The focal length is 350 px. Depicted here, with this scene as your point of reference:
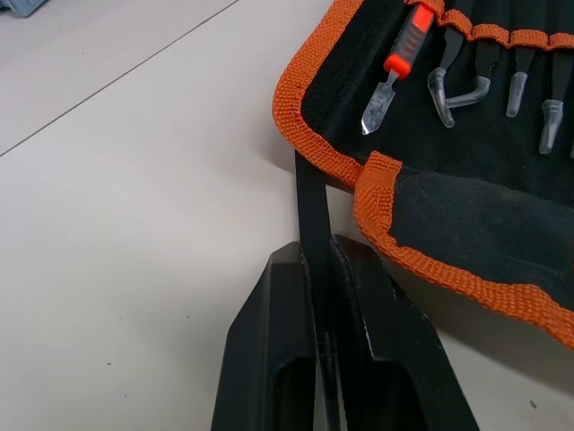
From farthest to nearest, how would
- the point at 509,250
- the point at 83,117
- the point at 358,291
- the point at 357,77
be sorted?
1. the point at 83,117
2. the point at 357,77
3. the point at 509,250
4. the point at 358,291

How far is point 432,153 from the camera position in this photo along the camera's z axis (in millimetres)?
115

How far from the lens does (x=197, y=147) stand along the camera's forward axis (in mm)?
127

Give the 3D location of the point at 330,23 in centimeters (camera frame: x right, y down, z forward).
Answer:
(1.6, -6.9, 12.7)

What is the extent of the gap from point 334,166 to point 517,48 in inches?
3.79

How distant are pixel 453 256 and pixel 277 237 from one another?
1.83 inches

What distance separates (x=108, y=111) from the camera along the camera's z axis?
0.485ft

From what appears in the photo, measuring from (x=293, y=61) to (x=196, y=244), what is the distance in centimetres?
6.8

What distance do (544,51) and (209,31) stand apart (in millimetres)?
149

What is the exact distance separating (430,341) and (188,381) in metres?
0.057

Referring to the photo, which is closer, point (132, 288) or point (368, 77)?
point (132, 288)

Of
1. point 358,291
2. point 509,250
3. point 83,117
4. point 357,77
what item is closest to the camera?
point 358,291

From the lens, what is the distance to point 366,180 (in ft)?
0.323

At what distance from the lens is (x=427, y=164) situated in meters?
0.112

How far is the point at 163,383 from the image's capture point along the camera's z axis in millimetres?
85

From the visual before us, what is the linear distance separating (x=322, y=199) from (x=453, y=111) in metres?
0.059

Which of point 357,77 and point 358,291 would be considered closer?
point 358,291

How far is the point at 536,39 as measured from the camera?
0.458 ft

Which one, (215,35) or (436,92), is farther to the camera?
(215,35)

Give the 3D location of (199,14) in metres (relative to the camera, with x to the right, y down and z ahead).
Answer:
(-0.046, -0.106, 0.187)

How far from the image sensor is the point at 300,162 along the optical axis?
0.379ft

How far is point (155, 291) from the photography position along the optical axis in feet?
0.323

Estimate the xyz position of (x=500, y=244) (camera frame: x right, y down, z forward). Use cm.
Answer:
(5.5, 0.8, 9.0)
